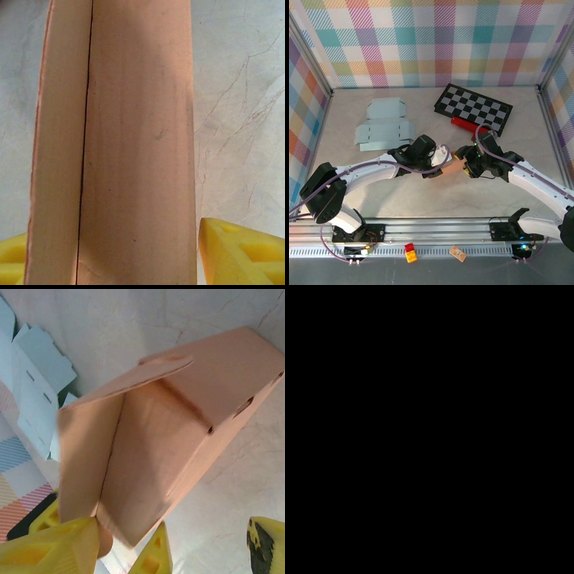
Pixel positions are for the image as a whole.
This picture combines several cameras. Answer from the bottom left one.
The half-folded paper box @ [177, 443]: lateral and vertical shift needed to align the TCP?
It needs 0.2 centimetres right and 2.7 centimetres up.
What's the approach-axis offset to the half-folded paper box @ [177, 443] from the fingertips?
Estimated 1.9 centimetres.
